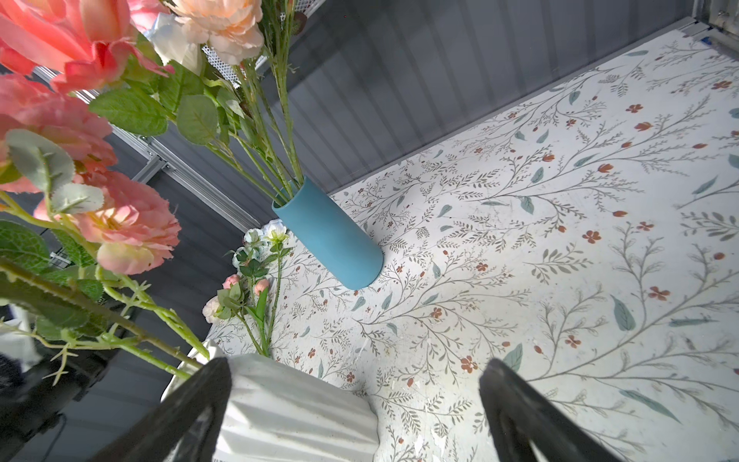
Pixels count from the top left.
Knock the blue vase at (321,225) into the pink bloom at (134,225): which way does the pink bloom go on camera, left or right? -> left
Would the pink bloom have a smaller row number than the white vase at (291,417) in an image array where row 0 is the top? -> yes
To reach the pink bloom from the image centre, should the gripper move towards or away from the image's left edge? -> towards
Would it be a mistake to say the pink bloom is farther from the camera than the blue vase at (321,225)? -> yes
